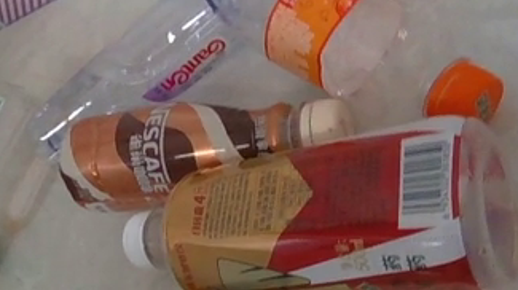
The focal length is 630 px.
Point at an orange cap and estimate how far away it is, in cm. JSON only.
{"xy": [464, 91], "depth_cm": 26.0}
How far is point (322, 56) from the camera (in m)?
0.298
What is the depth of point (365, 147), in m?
0.238
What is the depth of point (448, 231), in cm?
20.5
